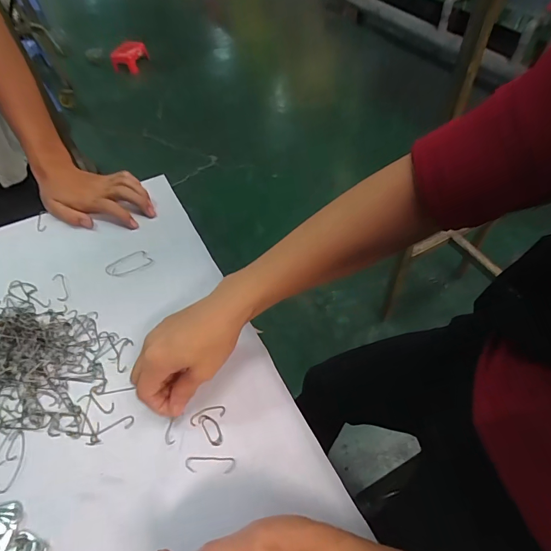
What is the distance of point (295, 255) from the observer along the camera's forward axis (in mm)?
327

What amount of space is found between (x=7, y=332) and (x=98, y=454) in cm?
17.5

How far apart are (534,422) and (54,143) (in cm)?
65.8

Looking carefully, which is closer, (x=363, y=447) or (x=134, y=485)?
(x=134, y=485)

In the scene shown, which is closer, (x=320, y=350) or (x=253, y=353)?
(x=253, y=353)

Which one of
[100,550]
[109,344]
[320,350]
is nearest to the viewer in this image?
[100,550]

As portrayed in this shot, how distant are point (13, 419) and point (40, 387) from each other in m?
0.03

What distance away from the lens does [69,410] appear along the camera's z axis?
1.184ft

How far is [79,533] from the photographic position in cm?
29.7

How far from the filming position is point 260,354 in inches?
15.18

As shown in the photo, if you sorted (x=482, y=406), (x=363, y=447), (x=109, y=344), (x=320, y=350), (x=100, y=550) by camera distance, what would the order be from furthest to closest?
(x=320, y=350) → (x=363, y=447) → (x=109, y=344) → (x=482, y=406) → (x=100, y=550)

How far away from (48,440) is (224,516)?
7.00 inches

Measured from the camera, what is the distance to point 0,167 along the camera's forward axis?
71.6 cm

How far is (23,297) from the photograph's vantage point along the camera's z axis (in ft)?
1.47

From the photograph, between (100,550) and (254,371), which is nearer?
(100,550)

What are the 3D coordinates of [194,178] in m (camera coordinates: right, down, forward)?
(-0.398, -0.481, 1.888)

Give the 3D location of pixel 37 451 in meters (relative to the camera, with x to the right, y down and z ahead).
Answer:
(-0.214, 0.159, 0.339)

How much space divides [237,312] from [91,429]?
0.598 ft

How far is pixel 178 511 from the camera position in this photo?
30.2cm

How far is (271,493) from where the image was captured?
305 mm

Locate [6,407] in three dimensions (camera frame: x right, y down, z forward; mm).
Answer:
(-258, 128, 365)

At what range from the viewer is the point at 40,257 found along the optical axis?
485 mm

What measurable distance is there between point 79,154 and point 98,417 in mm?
1393
